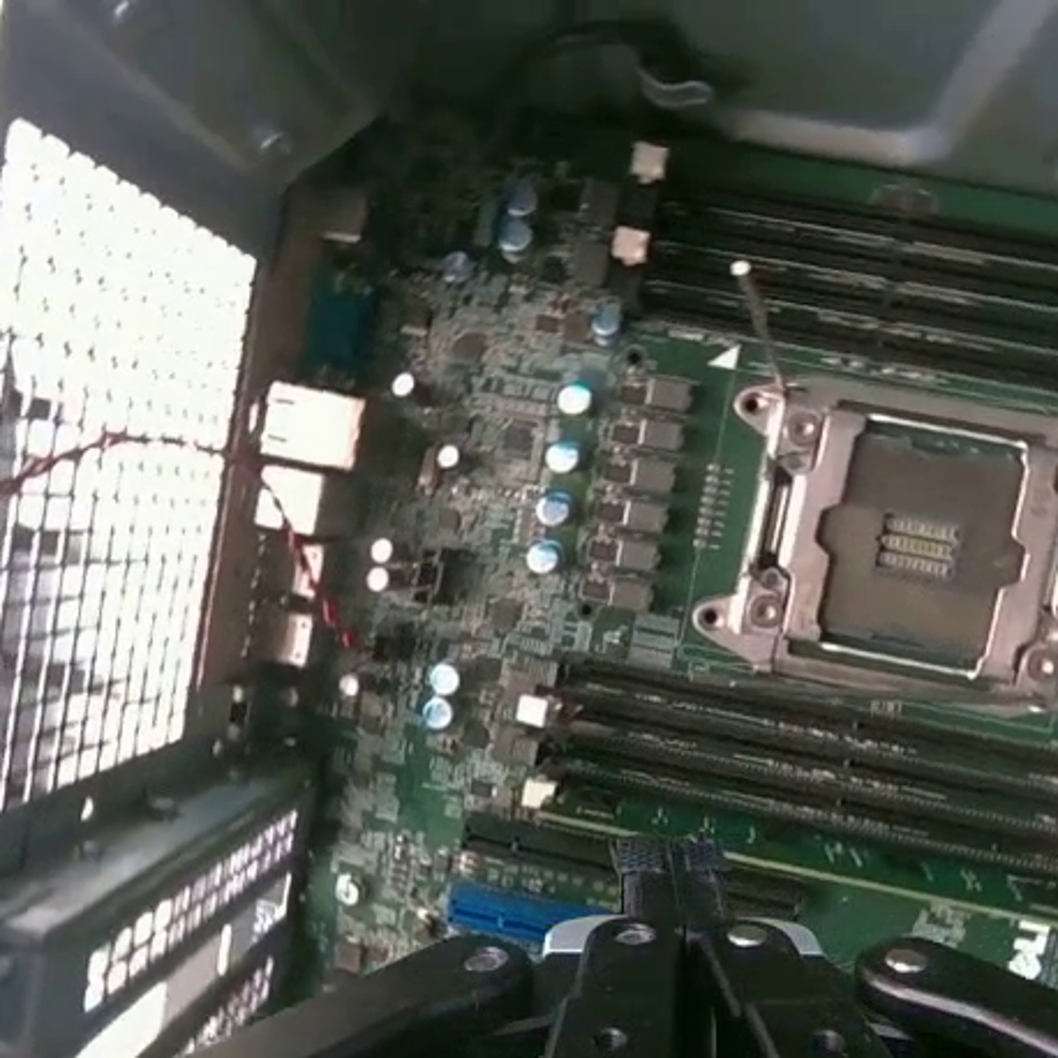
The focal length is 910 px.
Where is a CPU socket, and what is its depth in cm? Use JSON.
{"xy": [925, 532], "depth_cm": 23.0}
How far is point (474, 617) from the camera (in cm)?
24.4
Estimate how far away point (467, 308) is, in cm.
24.0
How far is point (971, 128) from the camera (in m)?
0.206
